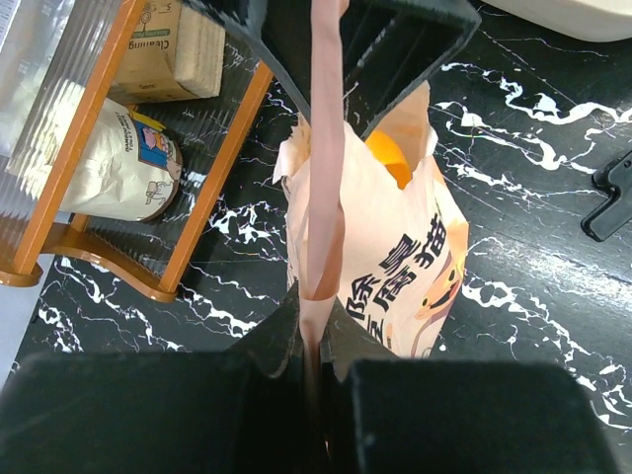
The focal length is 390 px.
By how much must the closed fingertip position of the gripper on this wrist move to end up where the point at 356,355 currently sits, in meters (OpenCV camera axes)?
(0.010, 0.004, -0.071)

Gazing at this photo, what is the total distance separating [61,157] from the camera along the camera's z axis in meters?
0.314

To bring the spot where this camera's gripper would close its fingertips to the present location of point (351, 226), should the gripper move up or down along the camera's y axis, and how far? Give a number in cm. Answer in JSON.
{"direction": "up", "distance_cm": 2.5}

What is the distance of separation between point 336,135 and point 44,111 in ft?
1.188

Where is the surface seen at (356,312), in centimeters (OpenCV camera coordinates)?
(1.8, 3.3, 17.7)

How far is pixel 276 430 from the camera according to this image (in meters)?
0.056

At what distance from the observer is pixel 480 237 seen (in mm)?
345

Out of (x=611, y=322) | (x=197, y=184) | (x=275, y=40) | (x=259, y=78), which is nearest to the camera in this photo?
(x=275, y=40)

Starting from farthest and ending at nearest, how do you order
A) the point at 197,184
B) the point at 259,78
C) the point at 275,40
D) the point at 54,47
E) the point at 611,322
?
the point at 197,184 → the point at 259,78 → the point at 54,47 → the point at 611,322 → the point at 275,40

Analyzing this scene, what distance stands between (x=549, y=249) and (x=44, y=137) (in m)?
0.453

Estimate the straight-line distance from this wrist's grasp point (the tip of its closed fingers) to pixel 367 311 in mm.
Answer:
48

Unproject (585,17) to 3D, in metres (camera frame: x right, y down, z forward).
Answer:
(0.187, -0.156, 0.267)

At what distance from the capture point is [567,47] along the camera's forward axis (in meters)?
0.334

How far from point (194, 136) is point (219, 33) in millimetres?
120

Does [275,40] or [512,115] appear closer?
[275,40]

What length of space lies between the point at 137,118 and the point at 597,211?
436mm

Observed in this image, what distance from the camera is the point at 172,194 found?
435mm

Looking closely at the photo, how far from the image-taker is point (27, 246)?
12.55 inches

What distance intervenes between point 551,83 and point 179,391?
1.323 ft

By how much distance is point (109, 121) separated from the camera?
34.8 centimetres

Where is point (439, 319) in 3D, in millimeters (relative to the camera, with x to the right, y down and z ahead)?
(93, 60, 292)

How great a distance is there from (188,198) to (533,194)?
36.6 centimetres

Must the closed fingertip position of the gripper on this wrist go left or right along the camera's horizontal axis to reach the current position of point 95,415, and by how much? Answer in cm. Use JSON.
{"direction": "left", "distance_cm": 1.6}

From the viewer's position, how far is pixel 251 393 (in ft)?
0.117

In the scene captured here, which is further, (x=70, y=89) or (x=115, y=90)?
(x=115, y=90)

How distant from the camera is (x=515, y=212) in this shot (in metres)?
0.336
